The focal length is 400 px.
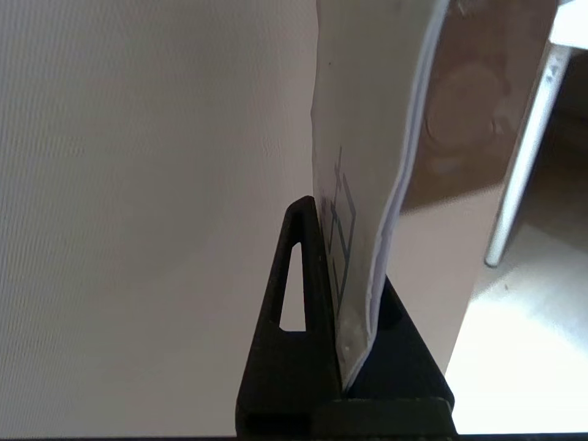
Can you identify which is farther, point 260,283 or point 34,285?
point 260,283

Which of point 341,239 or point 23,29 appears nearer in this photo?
point 341,239

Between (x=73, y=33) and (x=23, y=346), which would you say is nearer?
(x=73, y=33)

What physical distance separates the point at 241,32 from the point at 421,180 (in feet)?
0.366

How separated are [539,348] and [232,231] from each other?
1.165m

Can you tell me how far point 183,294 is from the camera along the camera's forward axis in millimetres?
203

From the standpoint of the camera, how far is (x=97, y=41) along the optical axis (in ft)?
0.416

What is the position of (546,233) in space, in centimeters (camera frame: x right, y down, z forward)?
(85.7, 4.6, 138.3)

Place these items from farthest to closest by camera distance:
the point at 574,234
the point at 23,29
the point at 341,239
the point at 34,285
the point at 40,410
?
the point at 574,234 → the point at 40,410 → the point at 34,285 → the point at 23,29 → the point at 341,239

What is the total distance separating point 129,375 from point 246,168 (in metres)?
0.138

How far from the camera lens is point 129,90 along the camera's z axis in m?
0.139

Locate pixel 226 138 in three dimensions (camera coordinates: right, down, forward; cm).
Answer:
(-2.8, -3.3, 16.5)

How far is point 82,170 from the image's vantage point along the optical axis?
0.483 ft

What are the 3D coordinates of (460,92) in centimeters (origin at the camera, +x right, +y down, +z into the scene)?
(7.3, -5.6, 17.9)

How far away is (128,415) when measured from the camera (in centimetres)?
24.0

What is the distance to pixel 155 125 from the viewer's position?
14.9cm

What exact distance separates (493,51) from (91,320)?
0.218 meters

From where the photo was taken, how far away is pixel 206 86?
0.491ft

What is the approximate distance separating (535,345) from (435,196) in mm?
1099

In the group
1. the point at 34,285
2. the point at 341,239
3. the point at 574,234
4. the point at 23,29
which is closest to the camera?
the point at 341,239

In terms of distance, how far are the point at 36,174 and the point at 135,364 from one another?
4.83 inches

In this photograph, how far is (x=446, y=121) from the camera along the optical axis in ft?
0.608

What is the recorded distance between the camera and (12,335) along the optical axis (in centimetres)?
17.5
